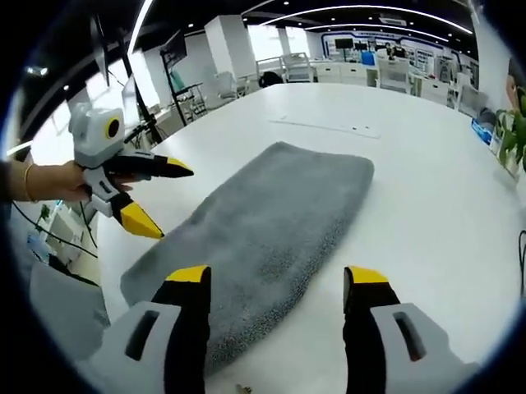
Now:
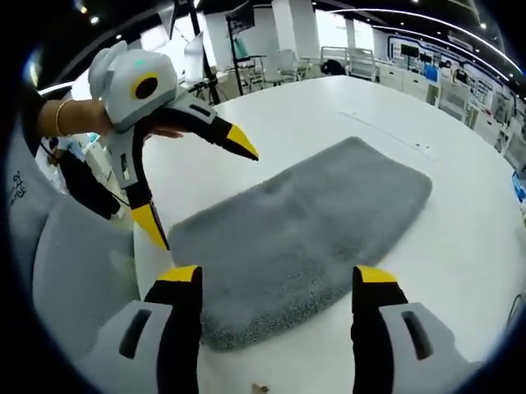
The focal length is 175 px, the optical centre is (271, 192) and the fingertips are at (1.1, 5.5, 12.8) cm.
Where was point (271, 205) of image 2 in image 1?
[196, 236]
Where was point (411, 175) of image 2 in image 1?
[345, 162]
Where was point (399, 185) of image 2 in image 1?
[333, 176]
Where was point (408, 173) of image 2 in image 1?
[342, 161]
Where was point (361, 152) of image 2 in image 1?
[286, 155]
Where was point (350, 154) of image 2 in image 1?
[274, 161]
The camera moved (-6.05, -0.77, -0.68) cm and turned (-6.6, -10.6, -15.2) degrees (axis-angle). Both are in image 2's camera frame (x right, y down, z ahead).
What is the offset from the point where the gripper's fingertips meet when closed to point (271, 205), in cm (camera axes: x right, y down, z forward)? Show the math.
Same point in image 1: (196, 236)
Lens distortion: too large to triangulate
Depth by eye ≈ 21.9 cm
Right of the camera = (x − centre x) × depth ÷ focal length = (271 − 271) × 21.9 ÷ 175 = 0.0 cm
Down from the camera = (y − centre y) × depth ÷ focal length = (205 − 192) × 21.9 ÷ 175 = 1.6 cm
Offset = (right, down, depth) − fingertips = (0.0, 1.6, 21.9) − (1.1, 5.5, 12.8) = (-1.1, -3.9, 9.1) cm
Between the fingers? no
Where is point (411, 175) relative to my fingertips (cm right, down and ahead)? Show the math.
Same point in image 1: (345, 162)
Lens distortion: too large to triangulate
Depth by eye ≈ 20.4 cm
Right of the camera ≈ 21.3 cm
Down from the camera ≈ -2.6 cm
Offset = (right, down, depth) − fingertips = (21.3, -2.6, 20.4) − (1.1, 5.5, 12.8) = (20.2, -8.1, 7.6) cm
Between the fingers? no
